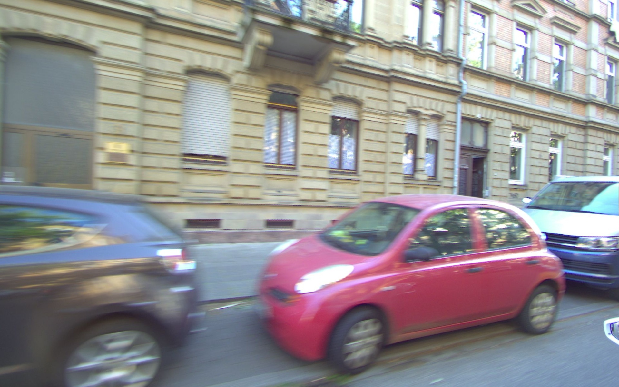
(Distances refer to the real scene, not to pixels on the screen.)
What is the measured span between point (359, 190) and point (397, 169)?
4.44 ft

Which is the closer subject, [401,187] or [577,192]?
[577,192]

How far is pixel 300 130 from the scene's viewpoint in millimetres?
8458

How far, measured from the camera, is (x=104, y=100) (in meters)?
6.44

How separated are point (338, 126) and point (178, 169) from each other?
4.55 m

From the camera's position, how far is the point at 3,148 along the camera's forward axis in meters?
6.02

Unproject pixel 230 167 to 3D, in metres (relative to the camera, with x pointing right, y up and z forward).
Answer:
(-1.97, 0.65, 7.70)

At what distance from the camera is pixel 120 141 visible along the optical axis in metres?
6.58

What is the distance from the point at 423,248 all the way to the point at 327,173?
5103 millimetres

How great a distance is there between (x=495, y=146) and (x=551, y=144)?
3.94m

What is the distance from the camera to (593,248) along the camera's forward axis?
4842 mm

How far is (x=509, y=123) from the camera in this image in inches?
473

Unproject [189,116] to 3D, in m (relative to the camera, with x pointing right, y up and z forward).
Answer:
(-2.87, 1.78, 7.46)

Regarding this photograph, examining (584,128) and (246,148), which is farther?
(584,128)

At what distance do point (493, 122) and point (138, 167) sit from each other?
1162 cm

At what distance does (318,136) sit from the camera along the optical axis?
339 inches

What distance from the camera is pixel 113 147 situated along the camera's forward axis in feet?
21.4

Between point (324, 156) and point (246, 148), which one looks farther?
point (324, 156)

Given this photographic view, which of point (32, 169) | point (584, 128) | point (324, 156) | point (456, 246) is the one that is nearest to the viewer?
point (456, 246)

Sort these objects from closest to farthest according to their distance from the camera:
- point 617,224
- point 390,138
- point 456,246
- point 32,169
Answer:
point 456,246
point 617,224
point 32,169
point 390,138

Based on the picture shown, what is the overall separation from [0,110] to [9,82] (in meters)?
0.63

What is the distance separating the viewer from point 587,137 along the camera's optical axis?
13869 millimetres

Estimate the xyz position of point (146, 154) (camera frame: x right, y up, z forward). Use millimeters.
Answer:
(-3611, 869, 6952)
